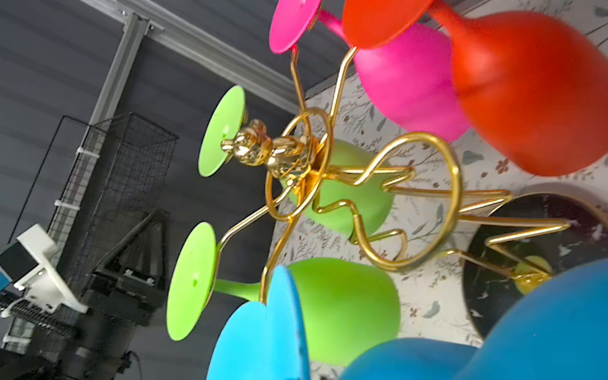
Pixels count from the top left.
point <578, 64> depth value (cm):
21.8
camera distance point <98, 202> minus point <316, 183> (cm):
48.7
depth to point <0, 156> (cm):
67.4
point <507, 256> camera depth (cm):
40.8
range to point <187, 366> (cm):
80.4
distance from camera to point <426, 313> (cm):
49.7
